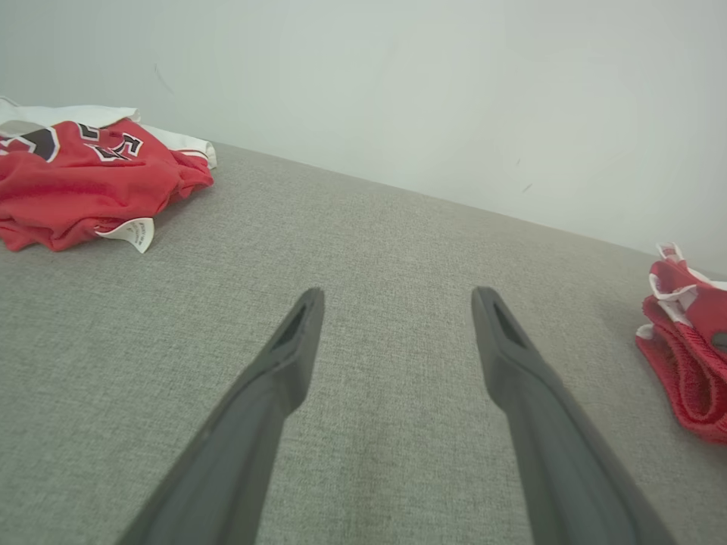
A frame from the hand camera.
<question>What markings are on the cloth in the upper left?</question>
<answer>Black and white lettering or shapes</answer>
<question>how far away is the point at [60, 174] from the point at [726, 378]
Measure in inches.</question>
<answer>16.6</answer>
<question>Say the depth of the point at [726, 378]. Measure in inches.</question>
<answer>7.5</answer>
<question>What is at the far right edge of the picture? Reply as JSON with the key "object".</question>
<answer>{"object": "crumpled red and white fabric"}</answer>
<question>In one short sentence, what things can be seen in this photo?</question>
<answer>Two crumpled pieces of fabric lie on a grey surface in front of a pale wall, with two gripper fingers in the foreground.</answer>
